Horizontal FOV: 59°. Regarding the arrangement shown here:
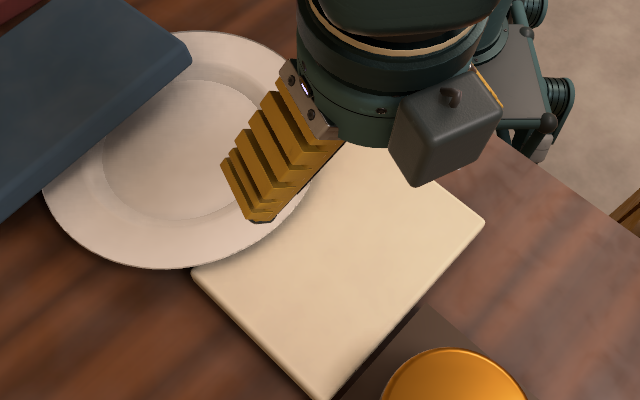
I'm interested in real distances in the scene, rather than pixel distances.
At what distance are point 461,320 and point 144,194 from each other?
0.254 m

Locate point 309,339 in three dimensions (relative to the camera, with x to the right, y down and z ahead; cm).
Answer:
(-0.7, 9.3, 37.3)

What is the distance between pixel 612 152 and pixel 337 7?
1.525m

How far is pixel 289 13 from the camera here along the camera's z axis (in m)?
0.529

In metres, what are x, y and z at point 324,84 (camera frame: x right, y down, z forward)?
(0.002, -0.043, 0.209)

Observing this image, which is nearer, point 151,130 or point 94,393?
point 94,393

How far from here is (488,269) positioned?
0.418 m

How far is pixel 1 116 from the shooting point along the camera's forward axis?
0.419 metres

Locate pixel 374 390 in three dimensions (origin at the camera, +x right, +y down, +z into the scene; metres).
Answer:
(0.035, 0.123, 0.363)

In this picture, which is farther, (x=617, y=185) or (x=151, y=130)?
(x=617, y=185)

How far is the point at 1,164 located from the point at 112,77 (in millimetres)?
100

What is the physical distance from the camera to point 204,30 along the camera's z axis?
20.33 inches

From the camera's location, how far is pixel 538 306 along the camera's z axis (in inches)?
15.99

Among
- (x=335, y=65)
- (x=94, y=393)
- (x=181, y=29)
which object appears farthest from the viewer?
(x=181, y=29)

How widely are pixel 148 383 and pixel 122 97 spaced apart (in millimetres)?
205

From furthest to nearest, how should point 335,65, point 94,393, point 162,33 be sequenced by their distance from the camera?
point 162,33 > point 94,393 > point 335,65

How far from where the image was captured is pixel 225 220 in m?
0.407

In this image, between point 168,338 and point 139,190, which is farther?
point 139,190

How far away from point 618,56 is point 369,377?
5.292ft

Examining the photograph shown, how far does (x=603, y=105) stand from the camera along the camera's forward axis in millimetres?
1554

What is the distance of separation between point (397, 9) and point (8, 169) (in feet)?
1.089

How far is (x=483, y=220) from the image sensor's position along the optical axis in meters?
0.417

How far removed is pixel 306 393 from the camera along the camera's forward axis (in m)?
0.369
